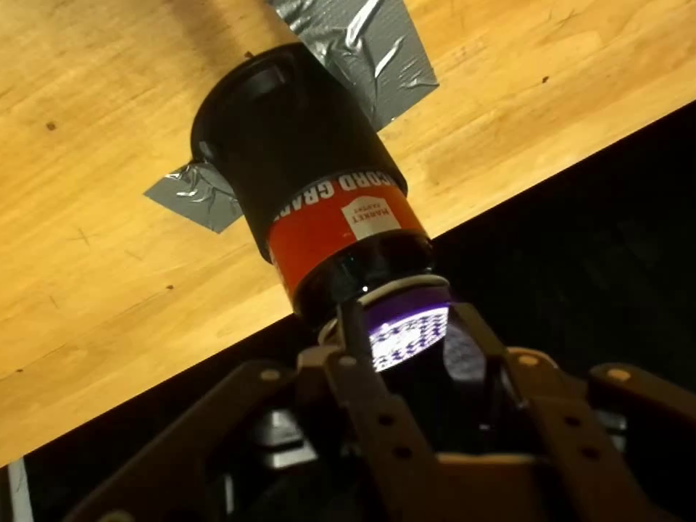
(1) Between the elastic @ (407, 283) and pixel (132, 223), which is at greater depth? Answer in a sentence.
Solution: Checking the elastic @ (407, 283) against pixel (132, 223), the farther from the camera turns out to be pixel (132, 223).
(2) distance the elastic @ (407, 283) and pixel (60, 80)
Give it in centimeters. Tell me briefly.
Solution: Going straight from the elastic @ (407, 283) to pixel (60, 80) covers 16 cm.
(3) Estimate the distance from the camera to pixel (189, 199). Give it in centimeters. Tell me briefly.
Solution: The z-distance from the camera to pixel (189, 199) is 30 cm.
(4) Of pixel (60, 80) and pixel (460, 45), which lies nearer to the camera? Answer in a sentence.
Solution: Of pixel (460, 45) and pixel (60, 80), the one nearer the lens is pixel (60, 80).
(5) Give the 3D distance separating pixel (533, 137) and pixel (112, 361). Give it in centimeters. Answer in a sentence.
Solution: Pixel (112, 361) lies at a distance from pixel (533, 137) of about 38 cm.
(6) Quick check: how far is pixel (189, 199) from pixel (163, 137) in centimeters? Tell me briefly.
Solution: distance from pixel (189, 199) to pixel (163, 137) is roughly 5 cm
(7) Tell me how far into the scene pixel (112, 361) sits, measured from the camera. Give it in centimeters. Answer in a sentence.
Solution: Relative to the camera, pixel (112, 361) sits at a depth of 43 cm.
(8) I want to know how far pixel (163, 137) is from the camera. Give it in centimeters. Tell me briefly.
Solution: The camera is separated from pixel (163, 137) by 26 cm.
